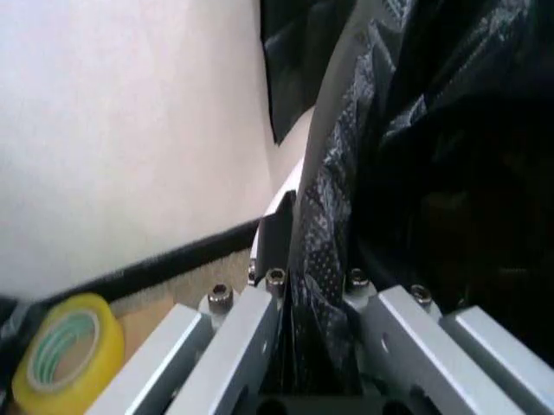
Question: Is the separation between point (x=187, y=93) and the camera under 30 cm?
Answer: No.

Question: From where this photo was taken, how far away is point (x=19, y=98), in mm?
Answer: 335 mm.

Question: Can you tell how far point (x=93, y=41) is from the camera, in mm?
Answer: 331 mm.

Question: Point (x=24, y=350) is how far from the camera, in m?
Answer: 0.415 m.

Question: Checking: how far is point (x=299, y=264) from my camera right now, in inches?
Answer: 3.5 in.

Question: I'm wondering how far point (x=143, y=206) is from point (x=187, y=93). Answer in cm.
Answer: 16.4 cm.

